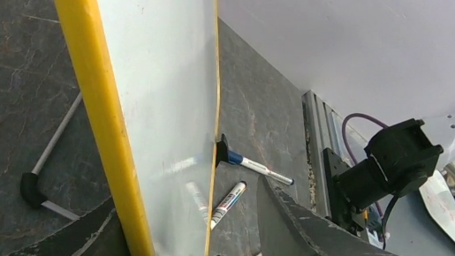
[request] From the viewpoint of someone standing in front of the camera but facing away from the lens, on which side, right or left, does the marker located at <238, 187> sit relative to the yellow strip located at <93, 58>?
[reply] right
[request] Treating the image as a 2D array with row 0 at the bottom, is the yellow strip located at <93, 58> in a lower-numbered row than the marker located at <238, 187>?
[reply] no
[request] If you rotated the image a full 360 degrees, which side of the marker located at <238, 187> would the yellow strip located at <93, 58> be on, left or right?
[reply] left
